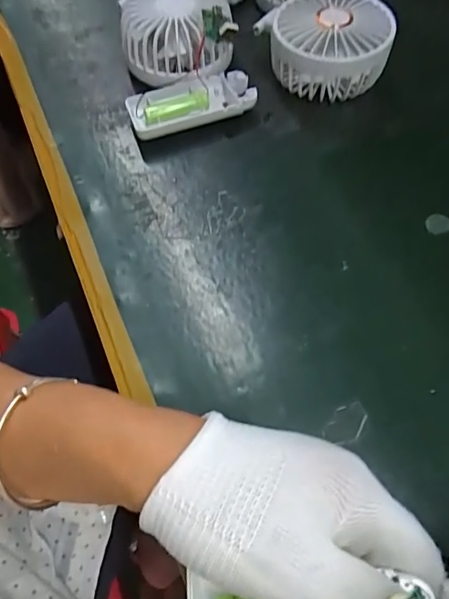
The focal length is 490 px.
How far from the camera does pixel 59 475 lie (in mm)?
224

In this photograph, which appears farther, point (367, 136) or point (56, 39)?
point (56, 39)

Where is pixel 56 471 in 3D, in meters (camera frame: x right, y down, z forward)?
(-0.079, 0.080, 0.223)

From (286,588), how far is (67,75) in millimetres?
408

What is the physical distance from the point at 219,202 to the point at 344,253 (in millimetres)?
92

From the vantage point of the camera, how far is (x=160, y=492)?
17.7 cm

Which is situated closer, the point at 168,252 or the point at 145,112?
the point at 168,252

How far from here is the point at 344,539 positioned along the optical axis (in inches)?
7.03

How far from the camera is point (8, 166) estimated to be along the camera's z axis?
3.640 ft

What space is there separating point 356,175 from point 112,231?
170 mm

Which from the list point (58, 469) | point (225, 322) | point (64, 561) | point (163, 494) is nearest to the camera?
point (163, 494)

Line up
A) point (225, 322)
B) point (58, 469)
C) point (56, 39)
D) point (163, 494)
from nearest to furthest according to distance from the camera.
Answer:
point (163, 494) < point (58, 469) < point (225, 322) < point (56, 39)

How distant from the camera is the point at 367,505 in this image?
18.4 centimetres

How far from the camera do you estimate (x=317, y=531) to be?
0.556 feet

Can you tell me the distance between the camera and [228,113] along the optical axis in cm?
36.5

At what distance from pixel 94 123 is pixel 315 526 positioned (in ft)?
1.085

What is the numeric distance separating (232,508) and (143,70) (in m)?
0.333

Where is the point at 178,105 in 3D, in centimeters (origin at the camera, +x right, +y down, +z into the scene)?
(-3.4, -14.6, 36.9)

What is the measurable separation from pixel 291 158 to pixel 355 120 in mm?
65

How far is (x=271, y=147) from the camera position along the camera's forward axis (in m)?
0.364

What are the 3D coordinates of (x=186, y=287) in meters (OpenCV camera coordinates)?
(-0.024, -0.008, 0.306)

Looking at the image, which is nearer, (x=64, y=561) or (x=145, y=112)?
(x=64, y=561)

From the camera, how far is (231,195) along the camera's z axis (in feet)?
1.118
